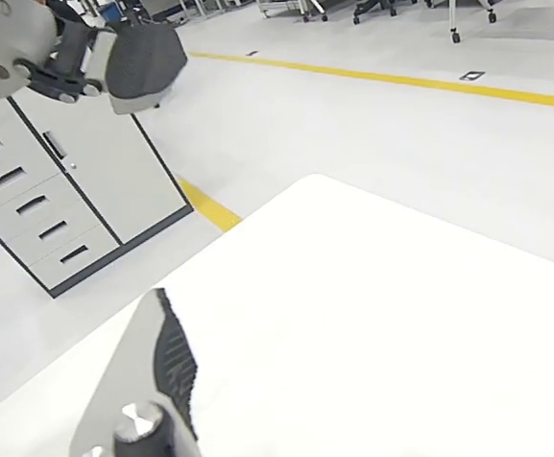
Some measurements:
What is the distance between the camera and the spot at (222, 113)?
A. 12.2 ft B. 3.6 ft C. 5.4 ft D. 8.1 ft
A. 12.2 ft
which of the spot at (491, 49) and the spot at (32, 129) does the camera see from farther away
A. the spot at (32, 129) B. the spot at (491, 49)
B. the spot at (491, 49)
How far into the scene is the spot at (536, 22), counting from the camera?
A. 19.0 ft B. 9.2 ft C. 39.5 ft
B. 9.2 ft
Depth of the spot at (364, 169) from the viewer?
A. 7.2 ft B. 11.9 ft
A. 7.2 ft
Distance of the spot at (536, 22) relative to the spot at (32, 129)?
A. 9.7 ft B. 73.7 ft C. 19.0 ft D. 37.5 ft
A. 9.7 ft
